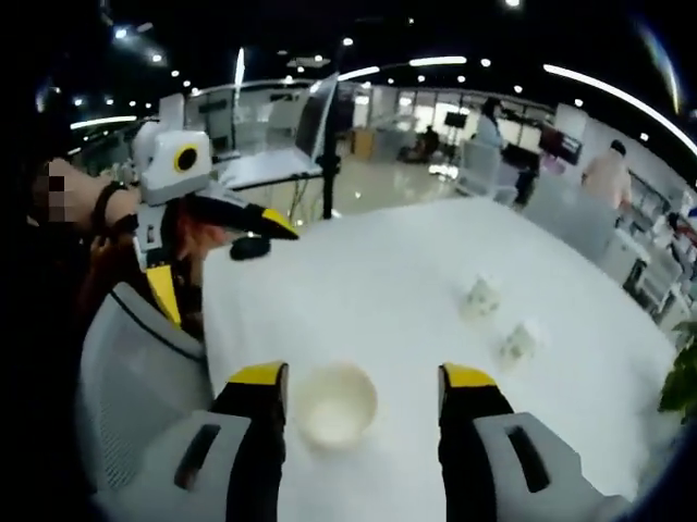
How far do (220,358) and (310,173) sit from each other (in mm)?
434

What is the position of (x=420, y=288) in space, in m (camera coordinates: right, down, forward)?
(0.114, 0.045, 0.427)

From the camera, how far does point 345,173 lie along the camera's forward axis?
401.0 centimetres

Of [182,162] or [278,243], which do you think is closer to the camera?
[182,162]

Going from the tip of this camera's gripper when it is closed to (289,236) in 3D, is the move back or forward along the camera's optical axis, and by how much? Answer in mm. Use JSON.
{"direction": "forward", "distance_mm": 115}

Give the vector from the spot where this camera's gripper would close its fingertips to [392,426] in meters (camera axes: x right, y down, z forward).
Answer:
(0.026, 0.133, 0.092)

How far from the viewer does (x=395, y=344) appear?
0.322 m

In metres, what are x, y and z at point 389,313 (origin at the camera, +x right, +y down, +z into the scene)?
(0.047, 0.080, 0.371)

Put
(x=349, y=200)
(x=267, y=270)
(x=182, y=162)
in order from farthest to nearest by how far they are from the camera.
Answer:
(x=349, y=200) > (x=267, y=270) > (x=182, y=162)

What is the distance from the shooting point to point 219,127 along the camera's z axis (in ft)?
13.262

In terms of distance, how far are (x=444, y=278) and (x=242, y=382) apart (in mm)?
439

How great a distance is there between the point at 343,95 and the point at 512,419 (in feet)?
20.065

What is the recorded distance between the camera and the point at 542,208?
794 mm

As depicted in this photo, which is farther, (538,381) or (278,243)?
(278,243)

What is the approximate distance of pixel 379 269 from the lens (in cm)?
46.7

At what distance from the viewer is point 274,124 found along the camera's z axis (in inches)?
180.57

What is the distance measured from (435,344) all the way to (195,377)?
35.4 cm

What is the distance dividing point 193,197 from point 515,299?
1.878ft

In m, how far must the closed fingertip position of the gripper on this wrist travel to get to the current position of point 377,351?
0.195

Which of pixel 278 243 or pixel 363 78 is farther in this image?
pixel 363 78

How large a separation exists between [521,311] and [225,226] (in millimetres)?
520

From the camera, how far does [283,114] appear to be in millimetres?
4550

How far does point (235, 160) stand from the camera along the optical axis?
2.198 feet

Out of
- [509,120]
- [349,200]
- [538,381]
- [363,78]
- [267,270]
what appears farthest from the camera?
[363,78]

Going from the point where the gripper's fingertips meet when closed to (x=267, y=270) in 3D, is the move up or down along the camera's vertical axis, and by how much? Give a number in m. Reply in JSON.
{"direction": "up", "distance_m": 0.045}

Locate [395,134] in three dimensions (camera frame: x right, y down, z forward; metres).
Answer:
(0.773, -2.881, 4.474)

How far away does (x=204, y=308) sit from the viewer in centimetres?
33.8
